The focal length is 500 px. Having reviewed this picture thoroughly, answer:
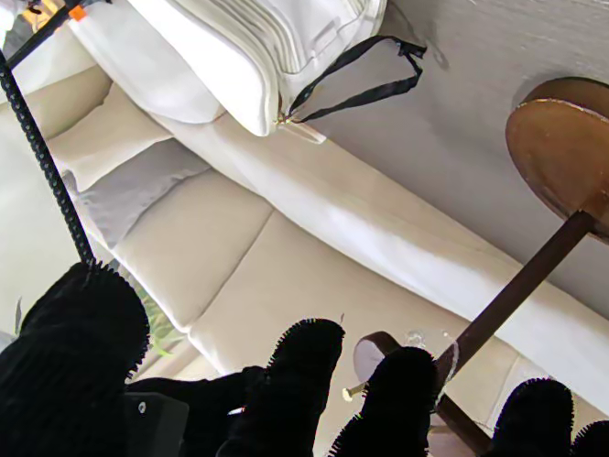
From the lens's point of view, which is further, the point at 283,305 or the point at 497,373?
the point at 283,305

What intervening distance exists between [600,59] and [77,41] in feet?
2.75

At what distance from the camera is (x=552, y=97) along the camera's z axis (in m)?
0.26

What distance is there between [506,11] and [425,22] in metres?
0.07

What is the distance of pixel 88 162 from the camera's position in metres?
0.81

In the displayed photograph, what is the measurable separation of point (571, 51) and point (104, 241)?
63.3 cm

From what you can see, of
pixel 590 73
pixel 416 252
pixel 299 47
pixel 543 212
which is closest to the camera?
pixel 590 73

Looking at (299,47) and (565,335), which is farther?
(565,335)

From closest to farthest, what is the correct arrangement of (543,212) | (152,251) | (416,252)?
(543,212) → (416,252) → (152,251)

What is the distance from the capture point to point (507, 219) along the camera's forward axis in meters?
0.45

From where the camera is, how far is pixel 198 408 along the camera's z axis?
0.28 m

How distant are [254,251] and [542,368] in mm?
352

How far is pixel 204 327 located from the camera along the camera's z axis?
59.3 cm

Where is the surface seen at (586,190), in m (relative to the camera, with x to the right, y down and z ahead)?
(0.169, -0.023, 0.296)

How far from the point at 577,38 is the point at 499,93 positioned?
3.33 inches

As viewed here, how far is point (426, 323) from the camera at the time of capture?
510mm

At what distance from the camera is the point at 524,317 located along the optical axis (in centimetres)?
46.9

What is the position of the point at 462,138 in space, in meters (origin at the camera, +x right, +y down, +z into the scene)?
(0.125, -0.070, 0.395)

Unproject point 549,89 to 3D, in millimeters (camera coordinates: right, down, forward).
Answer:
(127, -72, 259)

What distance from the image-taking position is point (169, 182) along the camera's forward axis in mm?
735

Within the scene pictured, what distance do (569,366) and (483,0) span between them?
0.33 m

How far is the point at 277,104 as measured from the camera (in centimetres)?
31.5

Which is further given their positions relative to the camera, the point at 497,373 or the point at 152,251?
the point at 152,251
